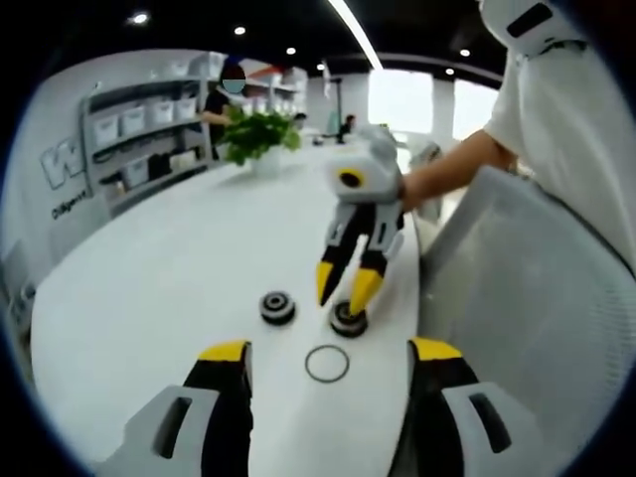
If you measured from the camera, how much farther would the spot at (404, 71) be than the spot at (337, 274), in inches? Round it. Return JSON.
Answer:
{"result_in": 129}
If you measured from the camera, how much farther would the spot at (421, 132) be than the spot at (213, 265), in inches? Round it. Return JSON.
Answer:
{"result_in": 151}
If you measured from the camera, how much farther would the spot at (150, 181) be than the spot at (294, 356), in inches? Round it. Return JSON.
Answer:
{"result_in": 51}
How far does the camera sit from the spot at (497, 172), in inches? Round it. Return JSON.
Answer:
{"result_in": 8}
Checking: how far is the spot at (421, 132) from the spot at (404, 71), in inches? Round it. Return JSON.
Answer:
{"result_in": 66}
